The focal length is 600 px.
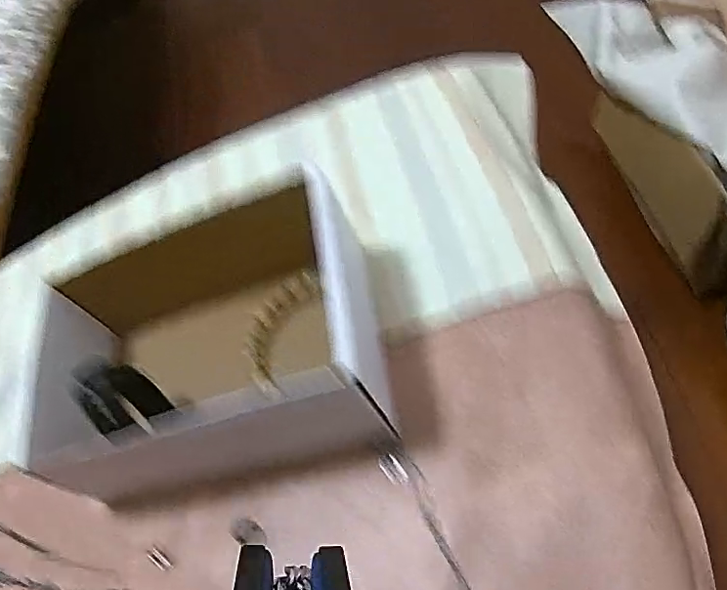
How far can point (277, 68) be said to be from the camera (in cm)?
132.1

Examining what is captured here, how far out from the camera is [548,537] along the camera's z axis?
0.238m

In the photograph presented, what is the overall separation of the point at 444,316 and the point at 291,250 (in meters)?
0.095

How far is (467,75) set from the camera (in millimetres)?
424

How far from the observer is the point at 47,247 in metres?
0.473

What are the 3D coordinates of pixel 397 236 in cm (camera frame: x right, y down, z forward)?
(2.0, -3.4, 35.2)

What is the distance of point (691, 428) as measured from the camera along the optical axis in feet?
2.111

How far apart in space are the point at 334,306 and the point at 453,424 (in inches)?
3.34

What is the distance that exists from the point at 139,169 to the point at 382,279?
1109 mm

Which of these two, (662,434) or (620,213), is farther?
(620,213)

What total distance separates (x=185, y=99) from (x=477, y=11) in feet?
2.343

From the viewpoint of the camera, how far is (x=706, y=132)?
2.008 ft

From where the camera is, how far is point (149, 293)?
35.4 cm

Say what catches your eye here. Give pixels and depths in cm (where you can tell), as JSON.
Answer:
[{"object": "small stud", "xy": [156, 554], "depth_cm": 28.7}, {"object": "thin necklace", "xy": [437, 532]}]

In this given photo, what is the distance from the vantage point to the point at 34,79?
903mm

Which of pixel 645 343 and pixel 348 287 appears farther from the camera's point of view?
pixel 645 343

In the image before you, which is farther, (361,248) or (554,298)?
(361,248)

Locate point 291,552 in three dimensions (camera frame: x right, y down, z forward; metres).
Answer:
(-0.033, 0.122, 0.268)
